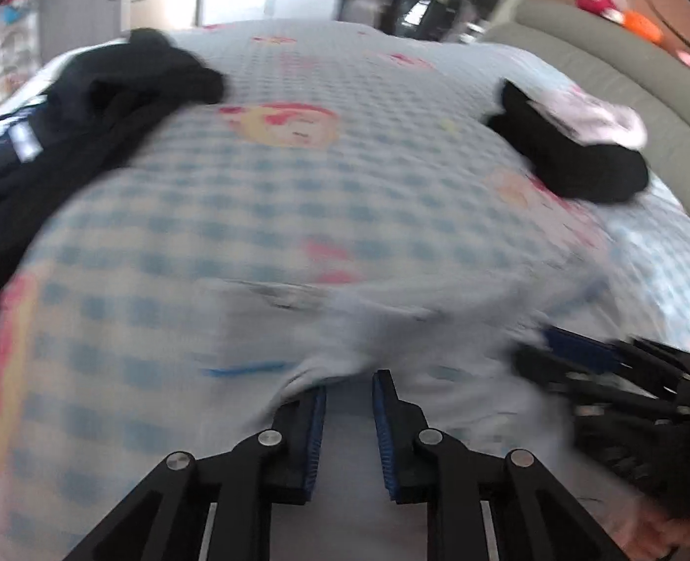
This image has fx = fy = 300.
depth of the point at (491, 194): 27.1 cm
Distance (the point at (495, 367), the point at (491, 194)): 20.2 cm
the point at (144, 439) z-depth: 9.2 cm
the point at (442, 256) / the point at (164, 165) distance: 23.1 cm
